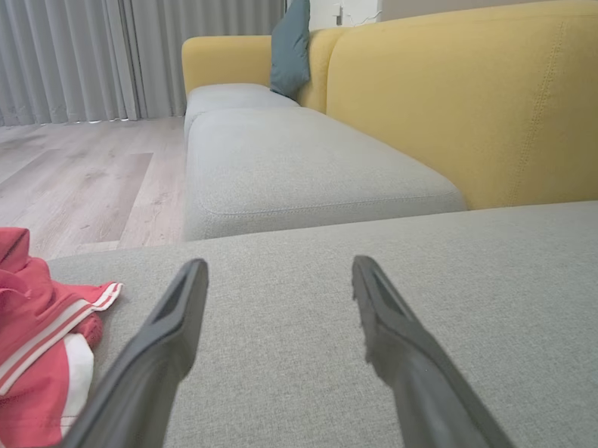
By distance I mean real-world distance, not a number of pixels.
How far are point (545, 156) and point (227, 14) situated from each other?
3.435 metres

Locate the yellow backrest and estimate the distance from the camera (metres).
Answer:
[497, 100], 0.729 metres

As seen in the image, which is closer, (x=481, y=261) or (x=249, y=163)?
(x=481, y=261)

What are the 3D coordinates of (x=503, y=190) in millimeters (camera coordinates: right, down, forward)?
(402, -65, 750)

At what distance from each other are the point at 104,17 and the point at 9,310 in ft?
12.344

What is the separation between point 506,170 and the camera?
28.98 inches

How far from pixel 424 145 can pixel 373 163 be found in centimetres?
22.2

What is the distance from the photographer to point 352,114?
4.592ft

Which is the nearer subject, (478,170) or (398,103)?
(478,170)

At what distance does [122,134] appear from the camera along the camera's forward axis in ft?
9.396

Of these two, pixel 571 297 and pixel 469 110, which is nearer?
pixel 571 297

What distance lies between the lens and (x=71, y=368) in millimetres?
236

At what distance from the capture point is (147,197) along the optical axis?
1.643 m

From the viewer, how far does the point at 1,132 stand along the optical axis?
296.0 cm

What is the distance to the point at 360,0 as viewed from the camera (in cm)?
200.0

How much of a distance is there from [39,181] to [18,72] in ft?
6.782

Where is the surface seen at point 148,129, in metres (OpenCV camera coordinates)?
(-1.255, -0.790, 3.031)

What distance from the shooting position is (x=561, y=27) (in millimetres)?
641
